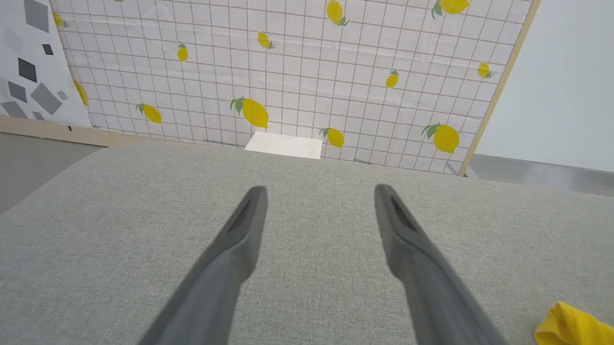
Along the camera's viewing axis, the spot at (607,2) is 0.750 meters out.
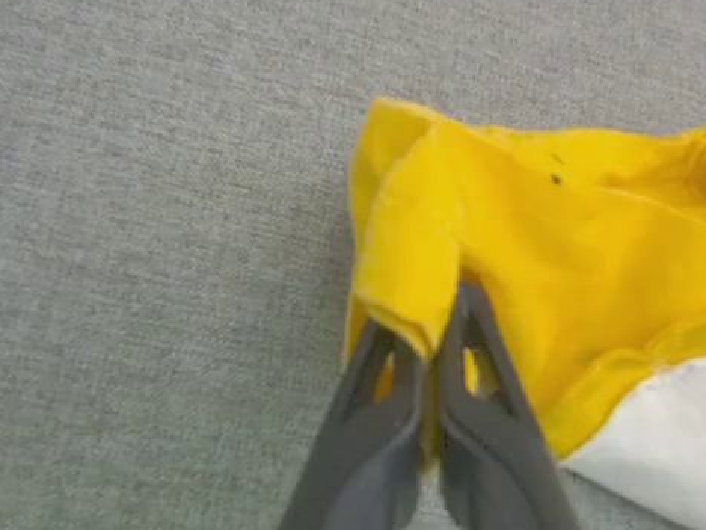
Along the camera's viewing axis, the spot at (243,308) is 0.152 meters out.
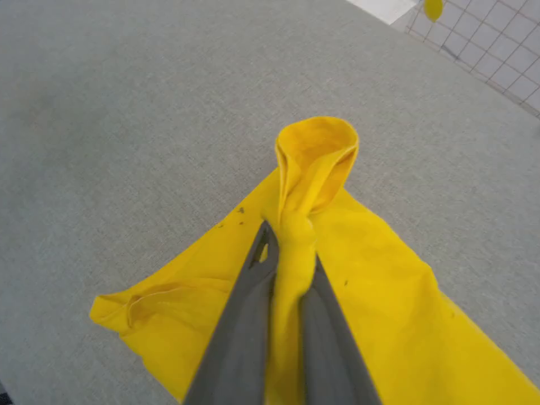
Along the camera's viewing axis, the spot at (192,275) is 0.175 meters out.
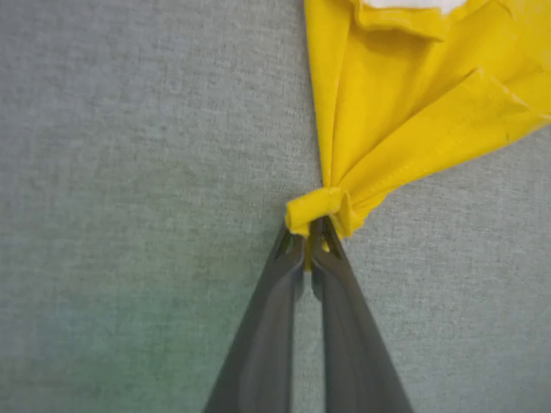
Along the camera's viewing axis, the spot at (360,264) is 0.111 meters out.
